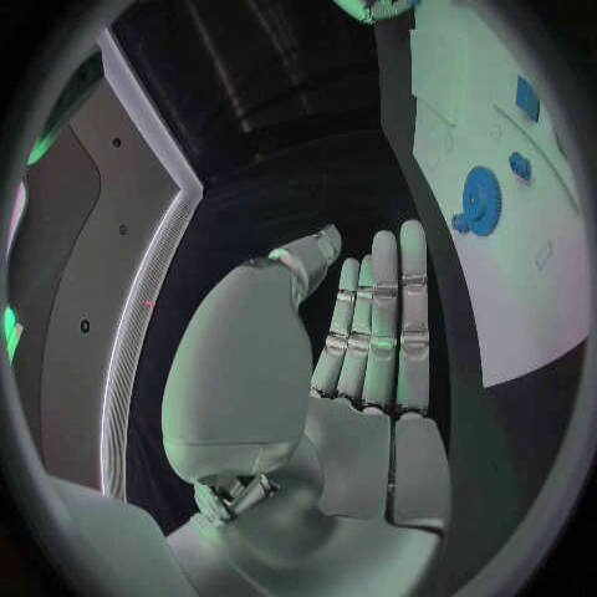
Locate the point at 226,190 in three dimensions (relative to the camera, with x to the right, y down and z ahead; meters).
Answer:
(-0.667, -0.802, 1.340)

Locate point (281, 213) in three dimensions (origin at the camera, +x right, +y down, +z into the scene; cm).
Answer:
(-10.5, -41.2, 94.8)

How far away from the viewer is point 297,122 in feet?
3.23

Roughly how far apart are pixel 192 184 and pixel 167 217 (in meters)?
0.39

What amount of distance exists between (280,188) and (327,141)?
49.7cm

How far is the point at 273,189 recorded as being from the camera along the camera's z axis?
1067 mm

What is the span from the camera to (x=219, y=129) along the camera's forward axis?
104.9cm

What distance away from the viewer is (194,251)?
120.7 cm

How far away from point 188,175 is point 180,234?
0.49 meters

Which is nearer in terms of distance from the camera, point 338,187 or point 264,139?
point 338,187

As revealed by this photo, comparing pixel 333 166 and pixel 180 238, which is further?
pixel 180 238

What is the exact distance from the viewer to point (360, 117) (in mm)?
832

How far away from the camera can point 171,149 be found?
1.02 m

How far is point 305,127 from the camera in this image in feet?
3.34

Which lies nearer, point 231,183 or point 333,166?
point 333,166

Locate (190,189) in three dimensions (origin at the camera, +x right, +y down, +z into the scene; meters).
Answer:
(-1.128, -0.915, 1.386)

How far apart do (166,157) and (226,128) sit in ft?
1.98

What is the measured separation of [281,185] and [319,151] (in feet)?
1.19

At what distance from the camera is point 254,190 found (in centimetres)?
115.4

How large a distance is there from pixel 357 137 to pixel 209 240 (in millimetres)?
1260

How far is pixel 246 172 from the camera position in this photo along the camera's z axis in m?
1.32
